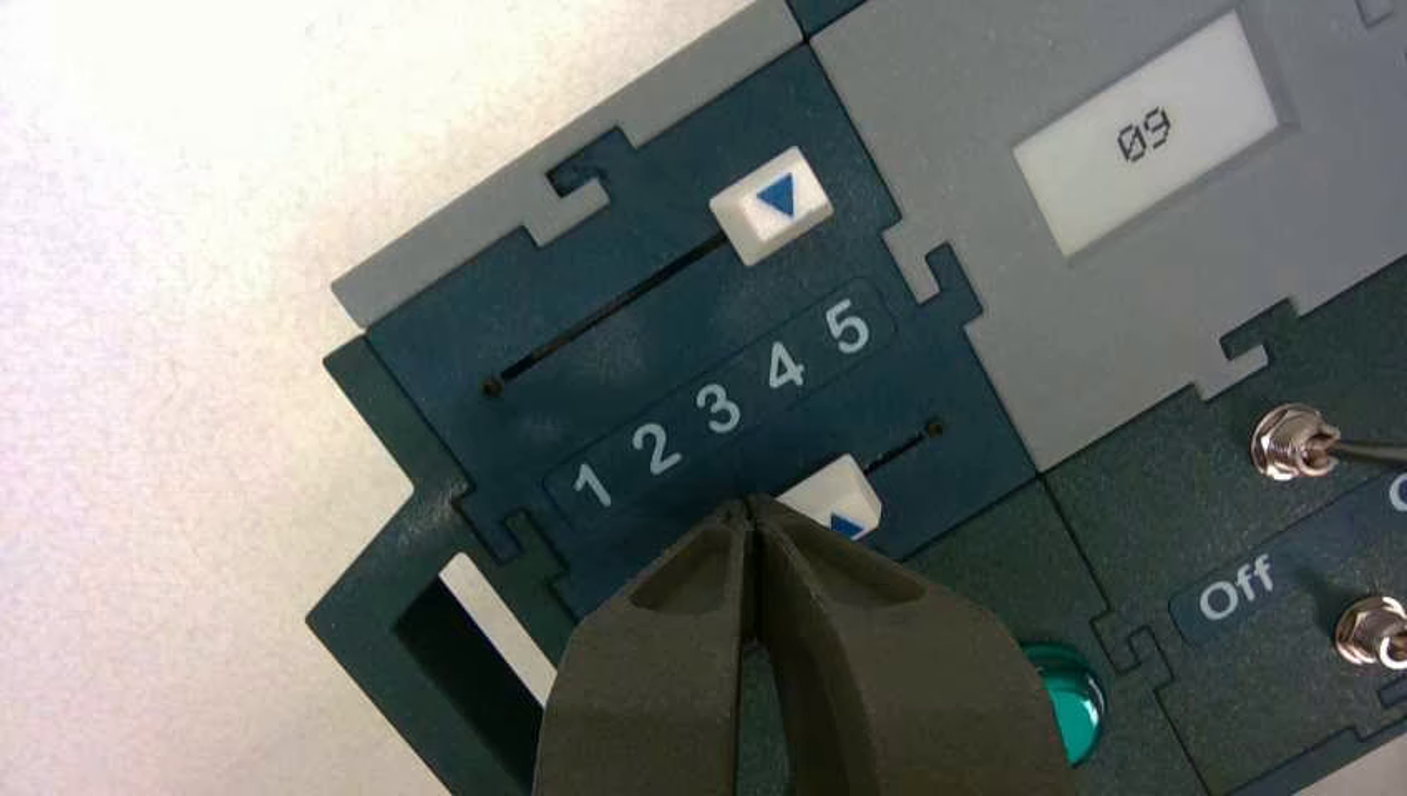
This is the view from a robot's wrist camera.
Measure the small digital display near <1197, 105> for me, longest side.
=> The real-world length of the small digital display near <1197, 105> comes to approximately 1.9 in.
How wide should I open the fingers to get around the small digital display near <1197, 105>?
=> Width-wise, the small digital display near <1197, 105> comes in at 1.0 in.
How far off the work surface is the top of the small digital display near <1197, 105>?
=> Measured up from the work surface, the highest point of the small digital display near <1197, 105> is at 3.5 in.
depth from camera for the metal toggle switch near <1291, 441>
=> The metal toggle switch near <1291, 441> is at a depth of 5.9 in.
